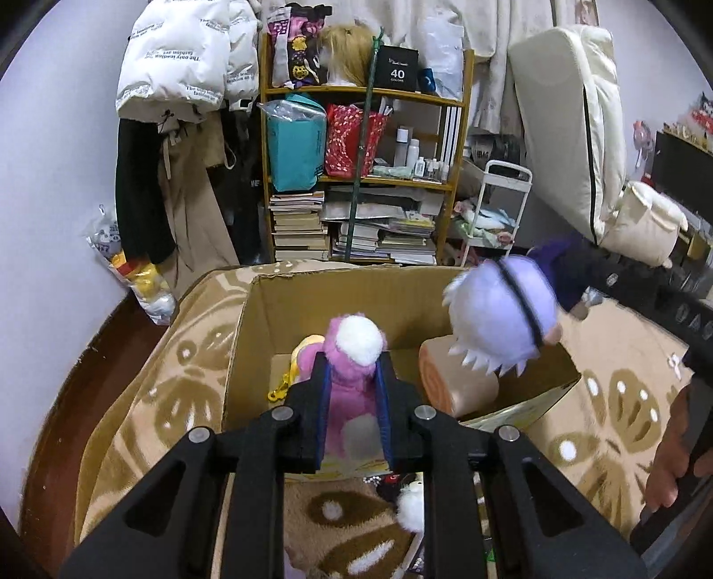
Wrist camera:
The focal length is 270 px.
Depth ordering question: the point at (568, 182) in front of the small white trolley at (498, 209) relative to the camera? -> yes
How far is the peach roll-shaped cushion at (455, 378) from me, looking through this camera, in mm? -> Its depth is about 213 millimetres.
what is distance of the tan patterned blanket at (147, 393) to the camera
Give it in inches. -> Approximately 9.4 inches.
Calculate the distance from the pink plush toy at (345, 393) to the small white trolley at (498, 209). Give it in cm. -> About 115.5 centimetres apart.
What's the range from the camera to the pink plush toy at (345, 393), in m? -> I'd estimate 0.106 metres.
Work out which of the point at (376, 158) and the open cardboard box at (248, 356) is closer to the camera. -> That's the open cardboard box at (248, 356).
